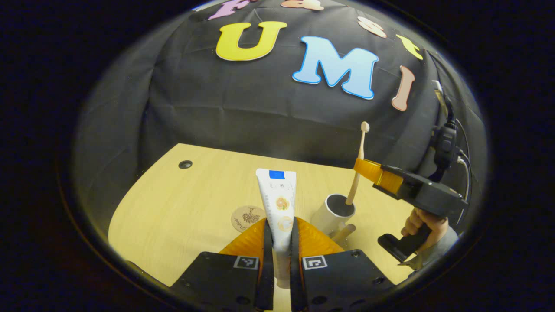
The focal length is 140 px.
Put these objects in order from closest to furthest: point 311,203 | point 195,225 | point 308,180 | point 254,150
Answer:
point 195,225 < point 311,203 < point 308,180 < point 254,150

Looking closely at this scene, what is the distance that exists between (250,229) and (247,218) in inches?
10.08

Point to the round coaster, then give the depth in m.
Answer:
(246, 217), 0.335 m

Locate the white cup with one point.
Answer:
(333,213)

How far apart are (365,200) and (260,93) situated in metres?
0.660

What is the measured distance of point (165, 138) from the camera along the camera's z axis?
655 millimetres

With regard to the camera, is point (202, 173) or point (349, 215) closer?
point (349, 215)

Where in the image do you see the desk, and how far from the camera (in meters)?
(182, 203), 0.319 meters

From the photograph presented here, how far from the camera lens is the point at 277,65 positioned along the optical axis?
18.00 inches

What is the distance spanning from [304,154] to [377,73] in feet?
1.974

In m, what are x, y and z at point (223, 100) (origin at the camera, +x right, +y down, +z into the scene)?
(-0.254, -0.304, 0.549)

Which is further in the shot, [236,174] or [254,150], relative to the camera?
[254,150]

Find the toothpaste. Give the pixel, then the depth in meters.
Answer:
(278, 203), 0.111 meters

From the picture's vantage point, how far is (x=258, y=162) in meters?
0.576

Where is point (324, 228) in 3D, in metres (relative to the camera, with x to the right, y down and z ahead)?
(0.111, 0.190, 0.287)

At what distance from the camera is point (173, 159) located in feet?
1.581

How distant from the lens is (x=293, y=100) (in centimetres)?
54.9

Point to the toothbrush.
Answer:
(352, 190)

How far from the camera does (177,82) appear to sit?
1.547 feet

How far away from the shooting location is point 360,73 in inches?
16.15

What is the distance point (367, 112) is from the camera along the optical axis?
1.660ft

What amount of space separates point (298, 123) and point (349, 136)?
0.852 ft
